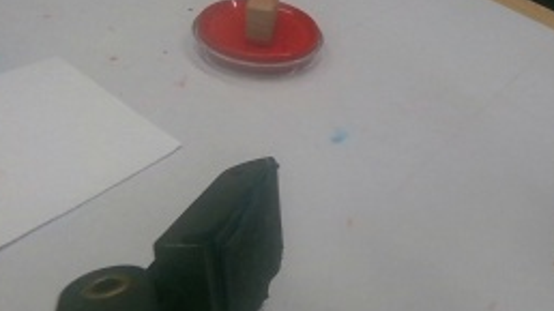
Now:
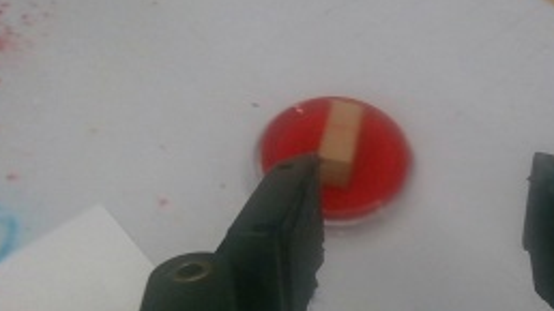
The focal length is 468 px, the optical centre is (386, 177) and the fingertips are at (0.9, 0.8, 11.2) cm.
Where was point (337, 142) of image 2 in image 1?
[260, 1]
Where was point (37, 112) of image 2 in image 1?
out of view
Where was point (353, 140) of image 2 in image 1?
[273, 5]
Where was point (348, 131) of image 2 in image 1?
out of view
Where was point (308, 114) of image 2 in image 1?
[236, 6]
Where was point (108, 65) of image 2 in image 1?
out of view
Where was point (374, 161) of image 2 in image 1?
[291, 33]
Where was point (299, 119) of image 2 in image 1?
[229, 9]
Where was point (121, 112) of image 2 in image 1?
[71, 6]
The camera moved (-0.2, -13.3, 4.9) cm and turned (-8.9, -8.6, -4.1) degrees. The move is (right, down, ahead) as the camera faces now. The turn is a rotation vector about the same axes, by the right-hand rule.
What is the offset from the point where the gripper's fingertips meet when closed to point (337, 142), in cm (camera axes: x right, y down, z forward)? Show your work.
In image 1: (260, 1)
Lens distortion: small
Without the rotation = (260, 1) rotated by (8.9, 8.6, 4.1) degrees = (342, -88)
Parallax in y = -88 - 142 = -230 px
Pixels from centre = -88 - 177 = -265 px
Depth = (focal length * move down - pixels from centre * move ahead) / parallax = (468 * (-13.3) - (-265) * 4.9) / (-230) = (-6224.4 - (-1298.5)) / (-230) = -4925.9 / (-230) = 21.4 cm
Right of the camera = (x - centre x) * depth / focal length = (337 - 386) * 21.4 / 468 = -2.2 cm
Down from the camera = (y - centre y) * depth / focal length = (142 - 177) * 21.4 / 468 = -1.6 cm
From the fingertips = (right, down, depth) - fingertips = (-2.2, -1.6, 21.4) - (0.9, 0.8, 11.2) = (-3.1, -2.4, 10.2) cm
Between the fingers? no
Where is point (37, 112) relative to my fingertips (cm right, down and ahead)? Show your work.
In image 1: out of view, so can't triangulate
Estimated depth: about 24.3 cm
Right of the camera: about -18.4 cm
Down from the camera: about -3.4 cm
From the fingertips = (right, down, depth) - fingertips = (-18.4, -3.4, 24.3) - (0.9, 0.8, 11.2) = (-19.3, -4.2, 13.1) cm
Between the fingers? no
